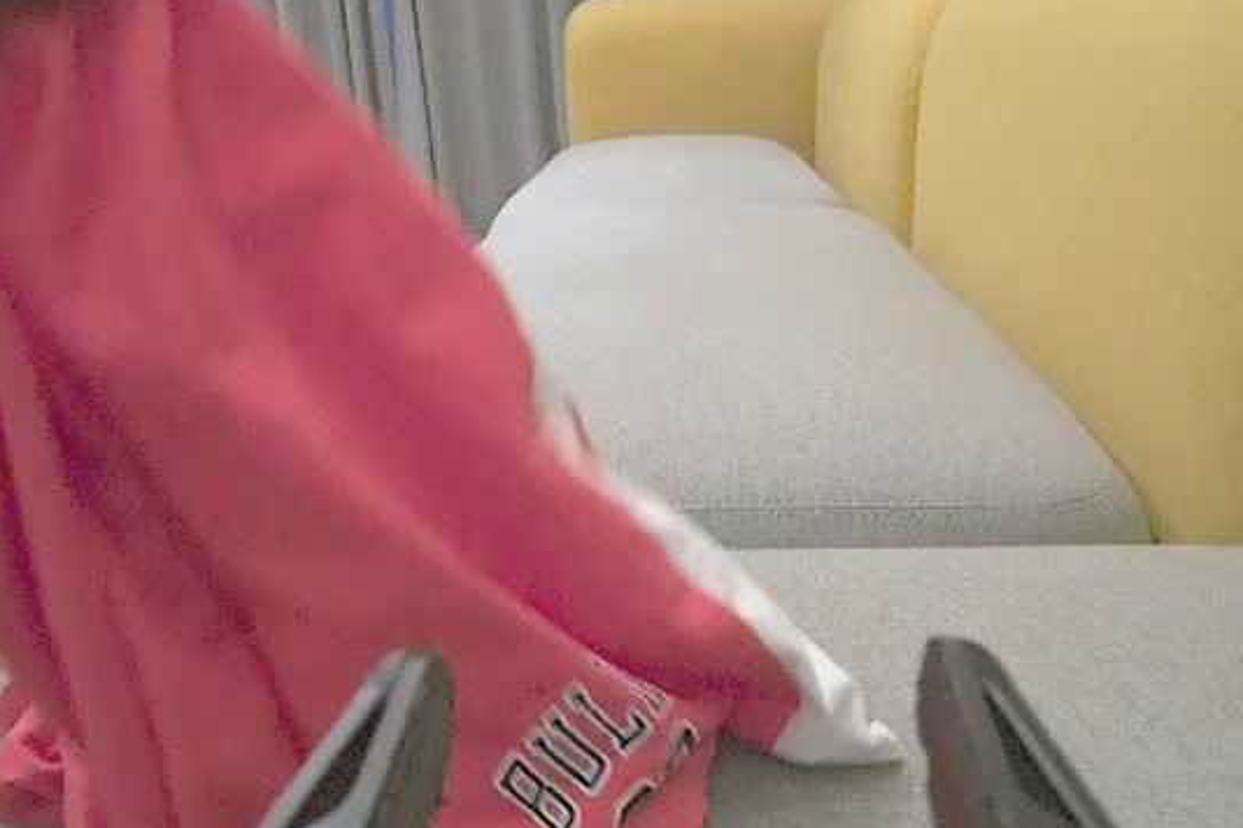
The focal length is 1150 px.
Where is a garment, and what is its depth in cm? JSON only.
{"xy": [164, 359], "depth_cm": 22.4}
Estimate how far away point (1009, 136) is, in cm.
107.3
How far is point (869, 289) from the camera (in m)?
1.026
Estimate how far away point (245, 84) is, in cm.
23.5
